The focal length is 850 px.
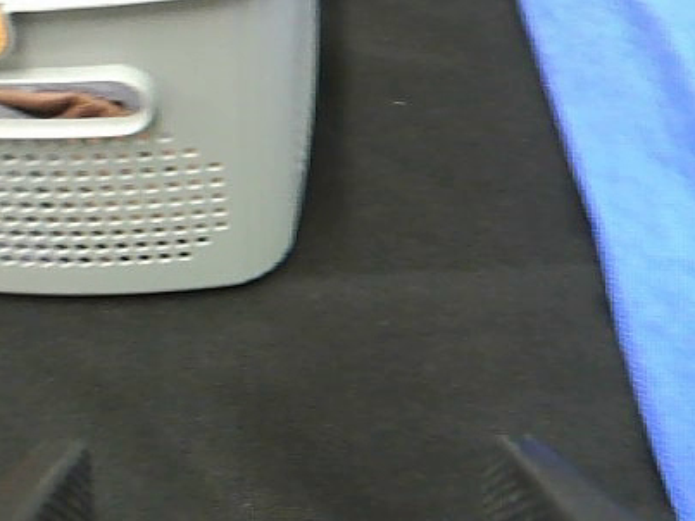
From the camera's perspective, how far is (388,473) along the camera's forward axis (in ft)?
1.286

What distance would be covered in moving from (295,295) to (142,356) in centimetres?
8.9

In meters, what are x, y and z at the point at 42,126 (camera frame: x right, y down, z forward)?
(-0.129, -0.057, 0.354)

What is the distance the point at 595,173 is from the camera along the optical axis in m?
0.533

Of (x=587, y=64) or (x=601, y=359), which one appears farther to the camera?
(x=587, y=64)

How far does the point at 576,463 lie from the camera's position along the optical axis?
400 mm

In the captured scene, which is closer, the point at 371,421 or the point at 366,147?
the point at 371,421

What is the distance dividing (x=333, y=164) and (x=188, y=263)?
140 mm

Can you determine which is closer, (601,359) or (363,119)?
(601,359)

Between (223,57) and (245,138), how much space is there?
47mm

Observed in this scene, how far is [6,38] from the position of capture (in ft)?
1.016

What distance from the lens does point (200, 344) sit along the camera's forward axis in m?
0.438

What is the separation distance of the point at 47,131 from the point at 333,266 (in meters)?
0.181

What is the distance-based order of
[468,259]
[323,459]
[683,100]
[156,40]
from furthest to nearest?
[683,100] > [468,259] > [323,459] > [156,40]

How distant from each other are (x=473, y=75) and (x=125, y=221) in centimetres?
29.7

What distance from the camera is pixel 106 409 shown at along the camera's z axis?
41.0cm

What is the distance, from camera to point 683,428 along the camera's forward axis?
0.413 meters

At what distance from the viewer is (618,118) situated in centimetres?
57.0

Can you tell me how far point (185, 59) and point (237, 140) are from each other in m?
0.051

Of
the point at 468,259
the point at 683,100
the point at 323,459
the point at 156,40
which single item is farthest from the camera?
the point at 683,100

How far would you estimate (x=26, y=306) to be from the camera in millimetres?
450

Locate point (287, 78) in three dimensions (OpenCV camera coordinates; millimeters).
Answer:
(-26, -79, 372)

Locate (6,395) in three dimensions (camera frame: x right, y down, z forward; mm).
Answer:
(-170, 67, 413)
